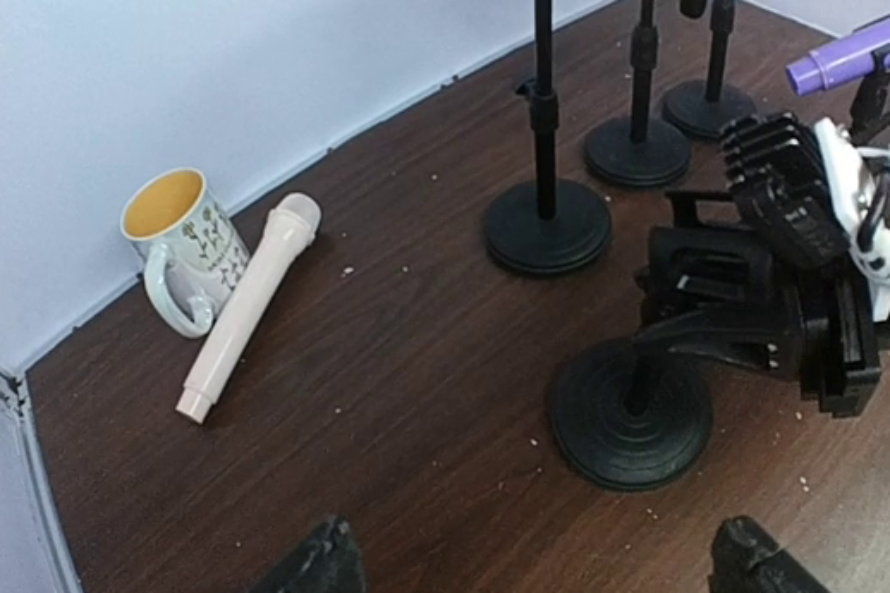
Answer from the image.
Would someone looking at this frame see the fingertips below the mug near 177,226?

yes

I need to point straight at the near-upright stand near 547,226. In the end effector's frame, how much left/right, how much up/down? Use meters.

right by 0.009 meters and down by 0.101 meters

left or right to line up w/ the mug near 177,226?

left

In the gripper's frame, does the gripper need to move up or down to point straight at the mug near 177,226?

down

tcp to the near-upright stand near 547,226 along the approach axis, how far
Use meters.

approx. 0.406 meters

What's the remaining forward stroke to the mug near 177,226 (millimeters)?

approx. 307 millimeters

